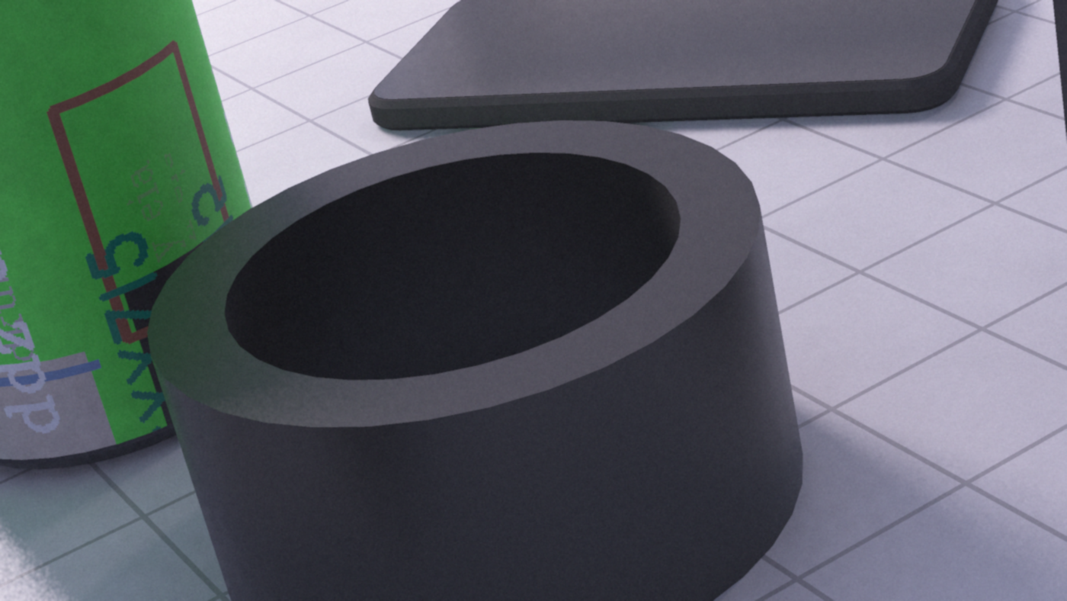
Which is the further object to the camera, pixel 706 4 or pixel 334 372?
pixel 706 4

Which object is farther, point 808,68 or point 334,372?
point 808,68

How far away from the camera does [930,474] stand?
365mm

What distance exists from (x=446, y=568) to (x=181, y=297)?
2.86 inches

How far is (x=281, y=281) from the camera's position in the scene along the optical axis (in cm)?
38.6

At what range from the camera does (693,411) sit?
1.093 feet

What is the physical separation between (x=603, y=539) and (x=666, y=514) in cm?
1.1

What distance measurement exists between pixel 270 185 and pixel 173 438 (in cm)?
11.2

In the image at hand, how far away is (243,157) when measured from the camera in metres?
0.544

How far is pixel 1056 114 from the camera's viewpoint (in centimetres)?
47.3

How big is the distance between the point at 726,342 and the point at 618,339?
0.065 ft

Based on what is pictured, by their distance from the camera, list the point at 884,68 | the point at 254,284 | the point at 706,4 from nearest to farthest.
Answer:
1. the point at 254,284
2. the point at 884,68
3. the point at 706,4

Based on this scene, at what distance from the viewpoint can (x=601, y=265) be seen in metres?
0.397

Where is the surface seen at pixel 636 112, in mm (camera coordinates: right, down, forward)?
(24, -43, 511)

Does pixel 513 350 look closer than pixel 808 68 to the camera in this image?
Yes

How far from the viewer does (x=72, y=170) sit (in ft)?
1.298

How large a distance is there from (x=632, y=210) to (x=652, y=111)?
0.128 m

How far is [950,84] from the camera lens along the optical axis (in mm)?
487

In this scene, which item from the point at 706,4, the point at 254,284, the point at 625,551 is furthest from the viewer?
the point at 706,4

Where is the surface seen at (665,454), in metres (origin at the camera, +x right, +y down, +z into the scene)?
(0.020, 0.023, 0.332)

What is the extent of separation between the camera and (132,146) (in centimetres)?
40.1

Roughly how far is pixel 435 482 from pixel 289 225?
0.080 metres

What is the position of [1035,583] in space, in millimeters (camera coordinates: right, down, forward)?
(76, 43, 334)
